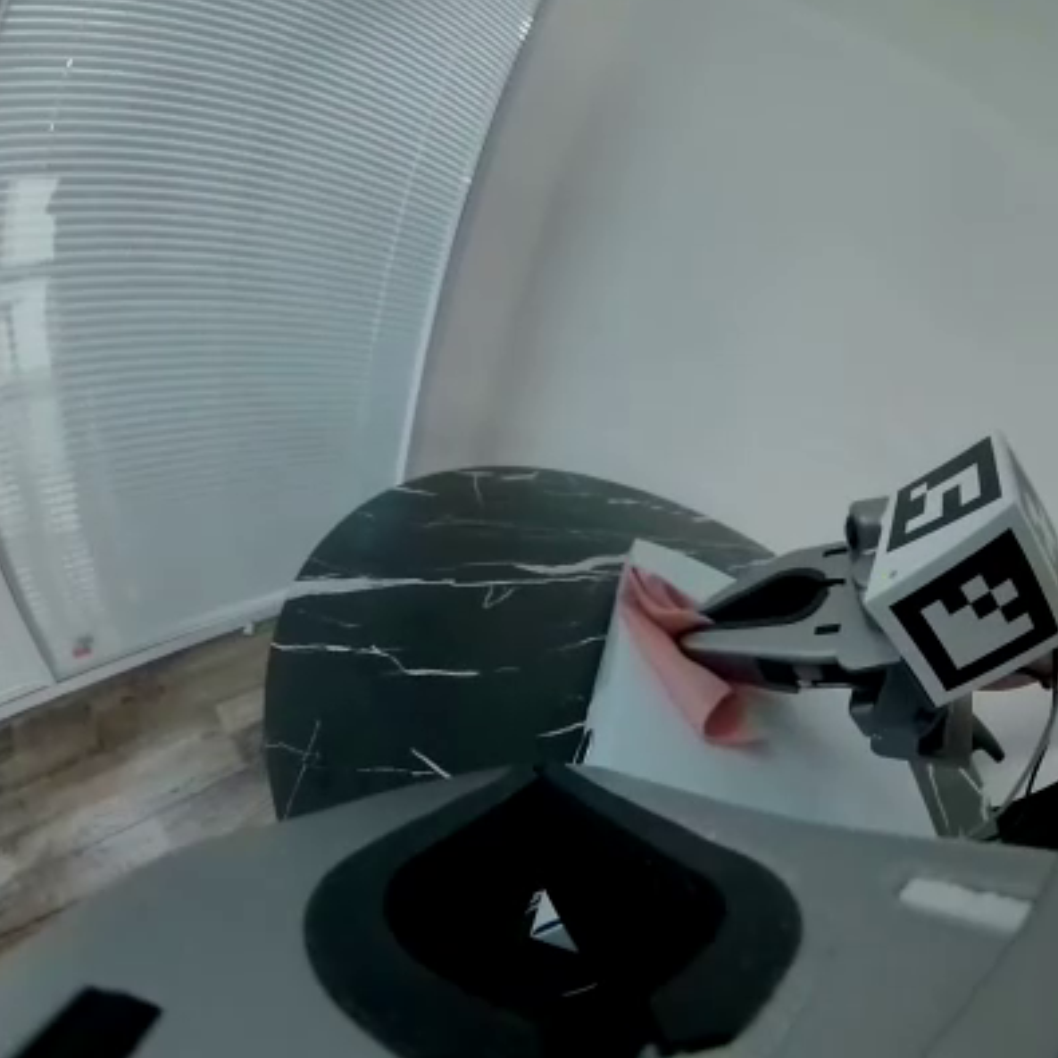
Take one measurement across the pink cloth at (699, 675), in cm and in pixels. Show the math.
Actual size ≈ 12.6 cm
Endpoints: (631, 568), (742, 742)
Size in pixels = √((742 - 631)² + (742 - 568)²) = 206 px
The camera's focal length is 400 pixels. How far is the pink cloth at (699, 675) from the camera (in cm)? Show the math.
Distance from the camera = focal length × actual size / size in pixels = 400 × 12.6 / 206 = 24.5 cm
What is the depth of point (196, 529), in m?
0.799
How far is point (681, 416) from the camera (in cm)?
97.9
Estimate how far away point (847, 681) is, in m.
0.167
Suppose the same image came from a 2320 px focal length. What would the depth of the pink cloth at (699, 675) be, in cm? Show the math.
Distance from the camera = focal length × actual size / size in pixels = 2320 × 12.6 / 206 = 141.9 cm
